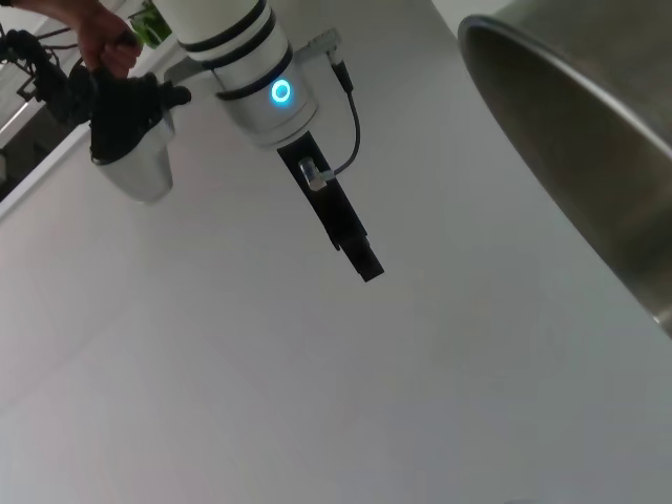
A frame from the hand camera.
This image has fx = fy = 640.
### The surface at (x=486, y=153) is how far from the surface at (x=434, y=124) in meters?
0.071 metres

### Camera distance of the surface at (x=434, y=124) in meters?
0.679 metres

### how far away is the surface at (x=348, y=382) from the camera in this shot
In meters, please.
0.611 metres

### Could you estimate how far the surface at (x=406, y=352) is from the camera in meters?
0.598 metres

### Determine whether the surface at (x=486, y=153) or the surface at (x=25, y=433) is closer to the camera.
The surface at (x=486, y=153)

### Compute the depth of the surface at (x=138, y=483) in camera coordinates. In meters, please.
0.663 metres

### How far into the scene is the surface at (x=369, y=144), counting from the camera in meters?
0.705 metres

